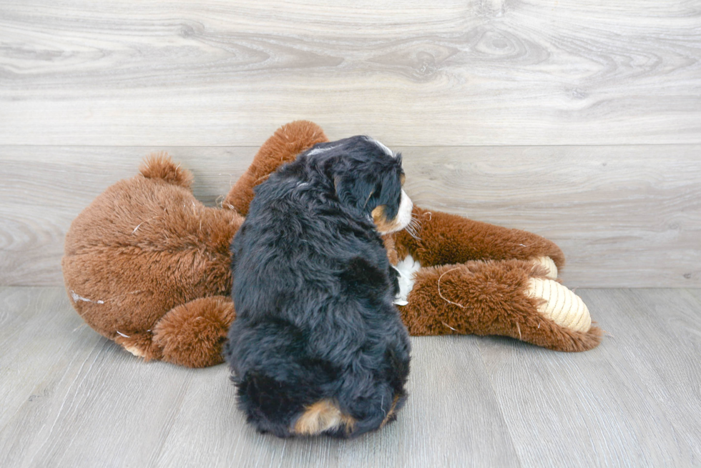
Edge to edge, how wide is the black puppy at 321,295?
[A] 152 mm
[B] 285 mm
[A]

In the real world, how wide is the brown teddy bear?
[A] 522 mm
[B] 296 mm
[B]

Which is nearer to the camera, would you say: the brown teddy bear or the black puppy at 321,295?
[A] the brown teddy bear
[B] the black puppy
[B]

